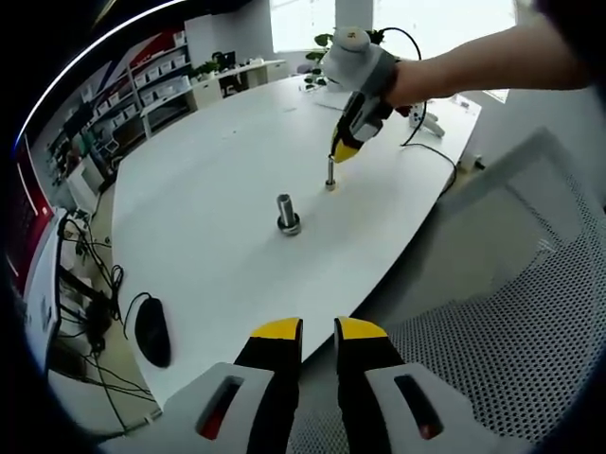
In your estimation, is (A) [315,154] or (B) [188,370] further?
(A) [315,154]

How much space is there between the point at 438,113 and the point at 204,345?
3.709 feet

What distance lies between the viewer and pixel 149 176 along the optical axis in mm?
467

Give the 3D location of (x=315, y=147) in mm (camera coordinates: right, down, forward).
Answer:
(0, -202, 462)

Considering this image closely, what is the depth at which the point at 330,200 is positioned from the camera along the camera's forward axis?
0.351 meters

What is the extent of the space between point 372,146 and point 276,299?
419 mm

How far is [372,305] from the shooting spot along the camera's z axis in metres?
0.247

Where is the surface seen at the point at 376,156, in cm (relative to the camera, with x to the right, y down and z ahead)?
(14.1, -17.1, 43.3)

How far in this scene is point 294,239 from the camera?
12.04 inches

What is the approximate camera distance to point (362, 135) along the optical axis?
0.236m

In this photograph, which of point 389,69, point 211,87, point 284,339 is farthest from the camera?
point 211,87

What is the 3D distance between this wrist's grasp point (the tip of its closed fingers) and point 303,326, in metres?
0.127

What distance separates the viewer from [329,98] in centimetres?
71.8

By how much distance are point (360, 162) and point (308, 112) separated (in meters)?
0.353

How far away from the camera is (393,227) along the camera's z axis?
1.024 ft

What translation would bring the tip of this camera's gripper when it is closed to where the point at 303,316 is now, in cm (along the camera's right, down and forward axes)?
(-1.3, 6.0, 11.3)

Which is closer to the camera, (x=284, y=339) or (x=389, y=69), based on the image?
(x=284, y=339)

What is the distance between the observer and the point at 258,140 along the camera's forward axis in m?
0.503

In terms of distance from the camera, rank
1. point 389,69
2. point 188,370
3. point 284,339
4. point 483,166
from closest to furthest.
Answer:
point 284,339 < point 389,69 < point 188,370 < point 483,166

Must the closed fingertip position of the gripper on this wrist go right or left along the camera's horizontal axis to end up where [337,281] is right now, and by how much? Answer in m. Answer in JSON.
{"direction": "right", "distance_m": 0.032}

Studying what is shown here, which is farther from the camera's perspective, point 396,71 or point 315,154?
point 315,154

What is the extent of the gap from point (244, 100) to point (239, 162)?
2.020ft

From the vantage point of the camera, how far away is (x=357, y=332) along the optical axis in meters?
0.088

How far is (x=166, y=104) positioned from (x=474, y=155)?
19.827ft

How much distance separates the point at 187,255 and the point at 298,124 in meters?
0.479

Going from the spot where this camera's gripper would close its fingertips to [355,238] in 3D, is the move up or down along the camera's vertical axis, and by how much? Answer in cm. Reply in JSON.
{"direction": "up", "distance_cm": 3.6}

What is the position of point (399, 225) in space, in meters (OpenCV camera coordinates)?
(0.138, -0.007, 0.314)
